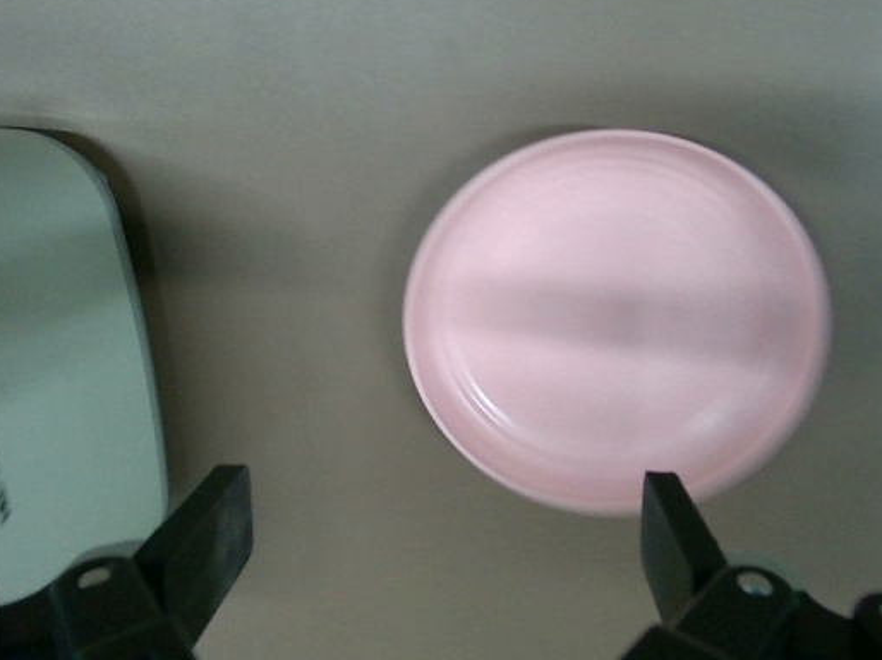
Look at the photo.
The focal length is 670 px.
[request] For my lab report, what is the width of the pink plate in inches?
[reply] Roughly 8.2 inches.
[request] Compute the depth of the pink plate in camera coordinates. Measure in inches.
[reply] Roughly 13.1 inches.
